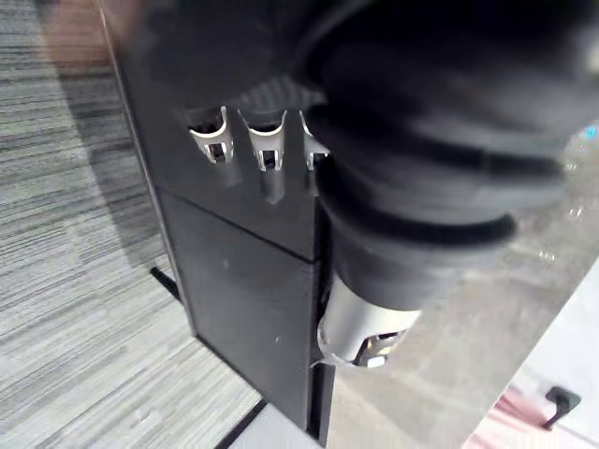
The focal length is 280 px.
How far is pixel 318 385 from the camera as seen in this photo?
0.363 m

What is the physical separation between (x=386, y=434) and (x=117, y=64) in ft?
1.672

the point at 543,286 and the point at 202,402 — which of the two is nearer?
the point at 543,286

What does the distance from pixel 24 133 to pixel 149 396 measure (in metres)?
0.829

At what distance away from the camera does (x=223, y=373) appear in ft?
3.916

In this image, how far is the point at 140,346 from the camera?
2.781 ft

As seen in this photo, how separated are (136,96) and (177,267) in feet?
0.966

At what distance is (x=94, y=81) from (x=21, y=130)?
15.2cm

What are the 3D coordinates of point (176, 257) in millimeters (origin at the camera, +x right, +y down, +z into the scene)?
(-230, 39, 496)

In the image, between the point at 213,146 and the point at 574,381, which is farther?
the point at 574,381

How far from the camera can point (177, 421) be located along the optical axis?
1.067 metres

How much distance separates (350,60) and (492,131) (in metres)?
0.042

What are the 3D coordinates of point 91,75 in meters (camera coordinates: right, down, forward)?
(-0.409, -0.305, 0.532)

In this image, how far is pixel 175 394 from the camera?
101.1cm

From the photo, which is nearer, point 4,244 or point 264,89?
point 264,89

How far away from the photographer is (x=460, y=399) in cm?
22.0

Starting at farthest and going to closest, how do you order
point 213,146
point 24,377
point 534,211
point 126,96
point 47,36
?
point 24,377 → point 47,36 → point 126,96 → point 213,146 → point 534,211

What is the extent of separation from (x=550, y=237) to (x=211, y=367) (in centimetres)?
121.4

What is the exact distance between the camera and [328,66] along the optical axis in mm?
84

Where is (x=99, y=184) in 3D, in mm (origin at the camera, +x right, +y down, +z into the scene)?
(-448, -111, 611)

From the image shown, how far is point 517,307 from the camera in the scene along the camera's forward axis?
0.529 ft

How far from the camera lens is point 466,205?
87mm

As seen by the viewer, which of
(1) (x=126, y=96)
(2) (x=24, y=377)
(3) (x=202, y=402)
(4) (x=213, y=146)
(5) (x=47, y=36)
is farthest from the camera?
(3) (x=202, y=402)
